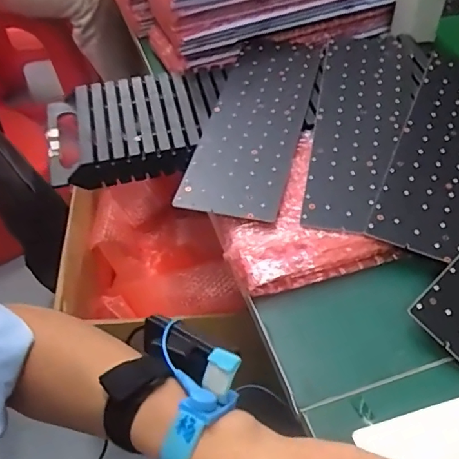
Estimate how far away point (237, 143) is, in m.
0.508
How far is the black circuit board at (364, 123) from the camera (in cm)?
50.1
